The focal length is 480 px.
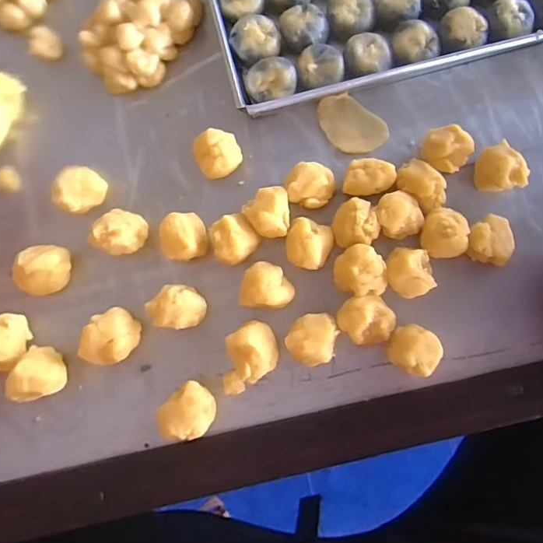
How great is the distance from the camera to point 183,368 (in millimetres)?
367

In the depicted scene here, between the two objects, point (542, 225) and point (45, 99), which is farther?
point (45, 99)

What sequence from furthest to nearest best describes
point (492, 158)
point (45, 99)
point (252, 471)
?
point (45, 99), point (252, 471), point (492, 158)

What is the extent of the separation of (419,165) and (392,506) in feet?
2.87

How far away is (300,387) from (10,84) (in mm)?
320

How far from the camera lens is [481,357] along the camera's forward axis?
338 mm

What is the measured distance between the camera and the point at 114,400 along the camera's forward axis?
0.37 meters

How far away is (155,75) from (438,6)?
9.17 inches

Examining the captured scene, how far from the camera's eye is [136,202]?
38.4 centimetres

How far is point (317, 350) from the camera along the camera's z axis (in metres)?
0.33

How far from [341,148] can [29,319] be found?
0.855ft

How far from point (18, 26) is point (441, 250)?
0.39 m

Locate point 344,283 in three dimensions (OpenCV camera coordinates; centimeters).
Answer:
(5.3, 0.7, 34.0)

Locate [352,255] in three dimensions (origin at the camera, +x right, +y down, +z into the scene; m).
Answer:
(0.057, -0.012, 0.327)

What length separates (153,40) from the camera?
365mm

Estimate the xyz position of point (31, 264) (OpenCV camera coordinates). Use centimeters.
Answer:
(-16.1, -0.9, 36.1)

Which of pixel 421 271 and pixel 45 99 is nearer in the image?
pixel 421 271

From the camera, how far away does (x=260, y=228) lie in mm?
340

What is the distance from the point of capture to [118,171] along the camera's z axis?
38.6cm

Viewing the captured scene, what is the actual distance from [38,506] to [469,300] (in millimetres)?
321

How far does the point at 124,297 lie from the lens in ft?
1.23

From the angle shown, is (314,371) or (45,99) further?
(45,99)

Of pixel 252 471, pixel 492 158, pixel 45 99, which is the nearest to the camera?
pixel 492 158
